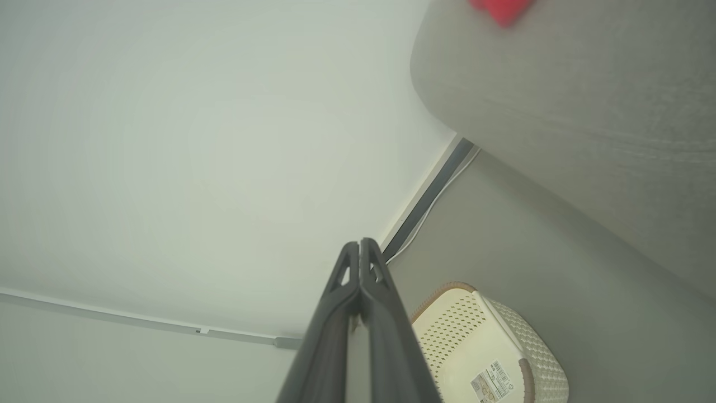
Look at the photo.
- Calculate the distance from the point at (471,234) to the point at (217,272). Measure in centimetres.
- roughly 74.5 centimeters
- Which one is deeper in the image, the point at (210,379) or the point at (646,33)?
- The point at (210,379), I'd say.
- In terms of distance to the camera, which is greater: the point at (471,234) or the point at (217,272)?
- The point at (217,272) is farther.
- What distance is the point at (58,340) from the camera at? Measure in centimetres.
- I'd say 73.6 centimeters.
